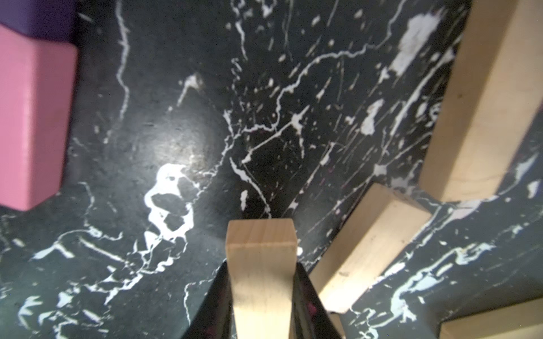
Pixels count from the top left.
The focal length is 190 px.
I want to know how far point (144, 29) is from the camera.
2.5in, roughly.
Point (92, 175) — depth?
The depth is 3.3in.
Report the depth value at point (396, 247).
The camera is 3.7in from point (396, 247).
